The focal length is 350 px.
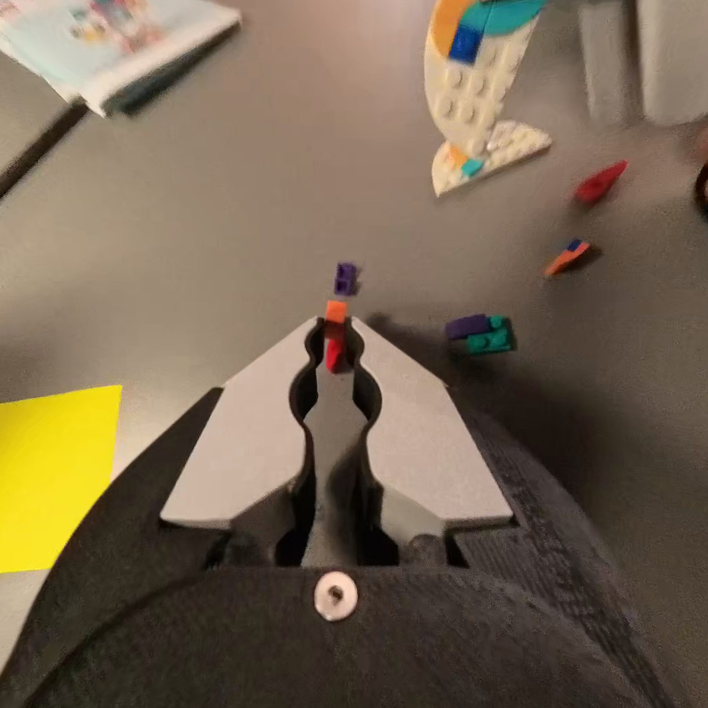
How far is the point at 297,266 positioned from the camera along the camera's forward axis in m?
0.182

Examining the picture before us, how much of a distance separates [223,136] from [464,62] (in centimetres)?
16.6

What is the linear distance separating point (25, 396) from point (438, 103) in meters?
0.229

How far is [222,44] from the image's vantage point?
0.838 ft

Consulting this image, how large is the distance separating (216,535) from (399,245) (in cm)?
15.4

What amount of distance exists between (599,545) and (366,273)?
142mm

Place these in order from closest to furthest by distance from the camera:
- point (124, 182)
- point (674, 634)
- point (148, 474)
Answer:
point (148, 474), point (674, 634), point (124, 182)

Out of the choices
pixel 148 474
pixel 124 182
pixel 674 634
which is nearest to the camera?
pixel 148 474

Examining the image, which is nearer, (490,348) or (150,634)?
(150,634)

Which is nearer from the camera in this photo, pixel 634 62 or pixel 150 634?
pixel 150 634

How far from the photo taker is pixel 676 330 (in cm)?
14.9

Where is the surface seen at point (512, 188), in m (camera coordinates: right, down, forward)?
(0.080, -0.084, 0.182)

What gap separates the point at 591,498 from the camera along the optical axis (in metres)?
0.131

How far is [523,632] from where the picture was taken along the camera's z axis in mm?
47

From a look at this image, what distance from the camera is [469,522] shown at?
6.5cm

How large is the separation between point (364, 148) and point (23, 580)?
26.7 cm

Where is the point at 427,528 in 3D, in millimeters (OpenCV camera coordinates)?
(13, 32, 65)

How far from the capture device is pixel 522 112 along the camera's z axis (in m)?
0.199

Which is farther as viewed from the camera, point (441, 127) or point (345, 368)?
point (345, 368)

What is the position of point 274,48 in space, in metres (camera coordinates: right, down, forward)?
(-0.056, -0.216, 0.247)

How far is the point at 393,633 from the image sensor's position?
1.83 inches

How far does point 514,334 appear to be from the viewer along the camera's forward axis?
0.156 metres

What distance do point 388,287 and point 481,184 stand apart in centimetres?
7.6
